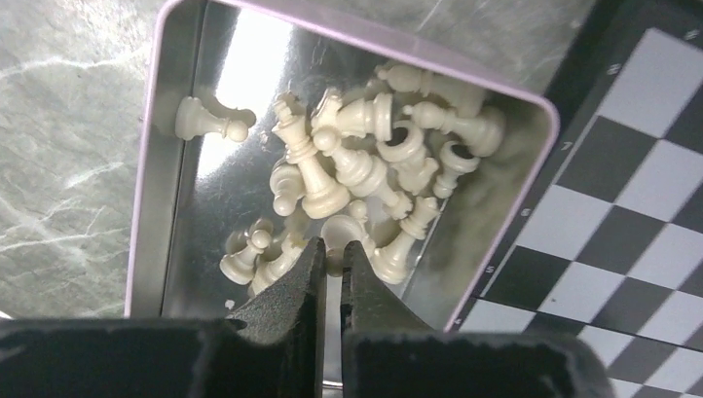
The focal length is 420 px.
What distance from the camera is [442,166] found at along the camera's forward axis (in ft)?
0.578

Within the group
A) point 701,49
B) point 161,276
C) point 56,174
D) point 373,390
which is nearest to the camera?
point 373,390

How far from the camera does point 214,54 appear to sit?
5.95 inches

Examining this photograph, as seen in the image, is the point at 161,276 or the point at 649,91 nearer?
the point at 649,91

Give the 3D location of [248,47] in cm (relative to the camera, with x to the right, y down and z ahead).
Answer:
(-3.7, -5.5, 15.1)

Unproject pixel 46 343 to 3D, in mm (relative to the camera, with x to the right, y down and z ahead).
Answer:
(-25, 12, 34)

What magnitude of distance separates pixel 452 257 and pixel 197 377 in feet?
0.533

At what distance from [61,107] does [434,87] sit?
0.459ft

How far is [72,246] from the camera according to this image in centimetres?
18.8

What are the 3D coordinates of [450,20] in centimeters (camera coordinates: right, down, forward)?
(3.7, -6.6, 15.4)

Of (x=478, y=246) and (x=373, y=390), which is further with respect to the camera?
(x=478, y=246)

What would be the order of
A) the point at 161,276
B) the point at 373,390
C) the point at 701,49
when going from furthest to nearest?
the point at 161,276, the point at 701,49, the point at 373,390

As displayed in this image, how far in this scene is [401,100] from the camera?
0.158 m

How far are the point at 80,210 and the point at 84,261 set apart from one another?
0.027 metres

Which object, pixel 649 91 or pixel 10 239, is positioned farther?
pixel 10 239

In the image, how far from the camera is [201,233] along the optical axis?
0.613 ft

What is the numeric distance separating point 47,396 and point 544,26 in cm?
17.8

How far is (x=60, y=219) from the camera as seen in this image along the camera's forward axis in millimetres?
181

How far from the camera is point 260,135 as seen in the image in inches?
6.59

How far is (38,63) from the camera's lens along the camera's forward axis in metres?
0.151

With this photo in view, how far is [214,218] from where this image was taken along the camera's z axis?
0.604ft

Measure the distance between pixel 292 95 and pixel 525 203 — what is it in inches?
4.14

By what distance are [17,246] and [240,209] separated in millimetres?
101
